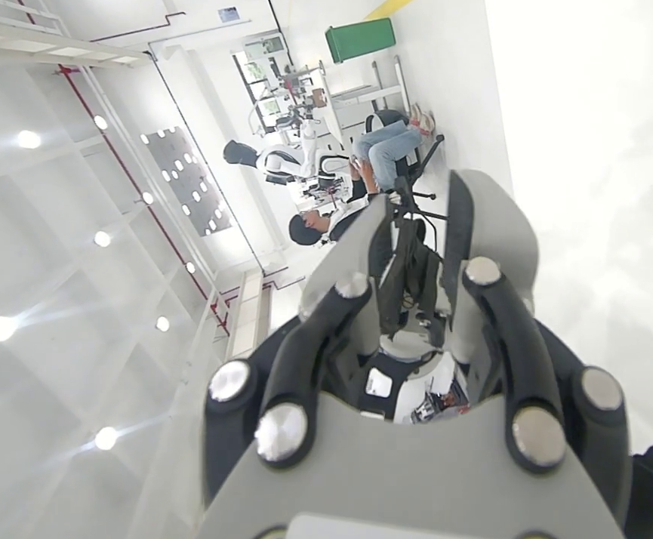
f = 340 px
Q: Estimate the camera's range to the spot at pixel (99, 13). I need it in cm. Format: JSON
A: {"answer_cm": 580}
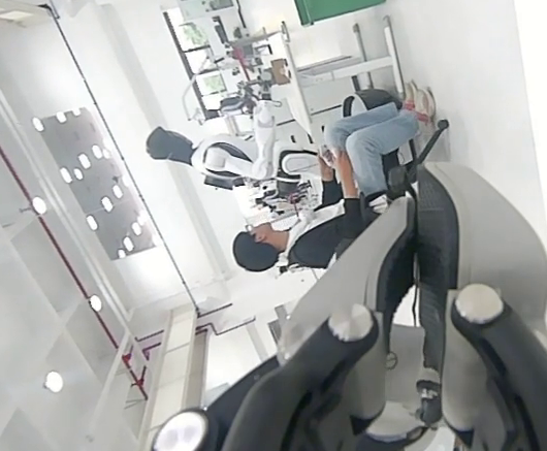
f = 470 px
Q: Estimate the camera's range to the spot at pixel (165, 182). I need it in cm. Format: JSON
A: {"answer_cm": 707}
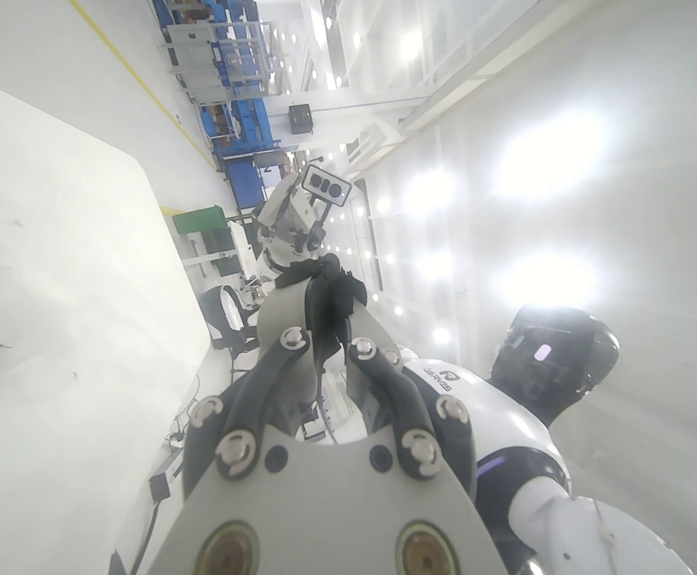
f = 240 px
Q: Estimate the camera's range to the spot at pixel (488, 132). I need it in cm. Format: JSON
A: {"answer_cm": 270}
